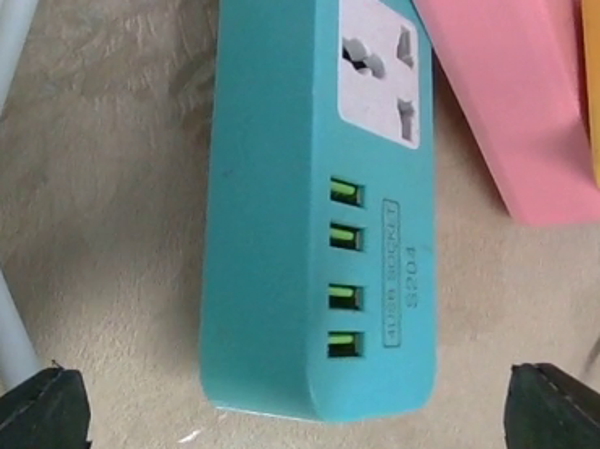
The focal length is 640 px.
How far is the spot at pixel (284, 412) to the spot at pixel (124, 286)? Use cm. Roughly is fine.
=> about 5 cm
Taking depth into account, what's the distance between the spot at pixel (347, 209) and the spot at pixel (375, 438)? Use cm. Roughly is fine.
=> about 8 cm
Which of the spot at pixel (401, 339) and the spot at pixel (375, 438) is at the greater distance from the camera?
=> the spot at pixel (375, 438)
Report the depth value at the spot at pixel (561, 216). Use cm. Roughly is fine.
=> about 20 cm
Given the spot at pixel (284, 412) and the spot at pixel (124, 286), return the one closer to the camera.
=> the spot at pixel (284, 412)
